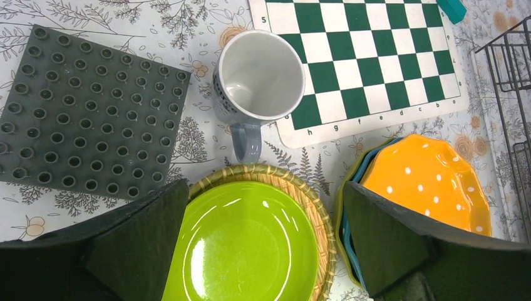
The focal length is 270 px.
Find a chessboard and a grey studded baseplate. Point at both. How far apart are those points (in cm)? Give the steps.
Chessboard: pixel (373, 45), depth ≈ 35.7 cm
Grey studded baseplate: pixel (91, 116), depth ≈ 22.3 cm
Gap across the image ≈ 31.1 cm
Depth gap = 35.7 - 22.3 = 13.4 cm
Total distance = sqrt(gap across the image^2 + depth gap^2) = sqrt(31.1^2 + 13.4^2) = 33.9 cm
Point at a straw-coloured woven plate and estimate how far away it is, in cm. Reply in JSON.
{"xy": [270, 175], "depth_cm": 26.3}
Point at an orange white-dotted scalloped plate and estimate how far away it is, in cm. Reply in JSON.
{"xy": [419, 175], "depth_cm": 30.6}
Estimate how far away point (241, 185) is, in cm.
24.2
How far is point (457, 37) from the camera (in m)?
0.42
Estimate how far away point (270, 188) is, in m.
0.25
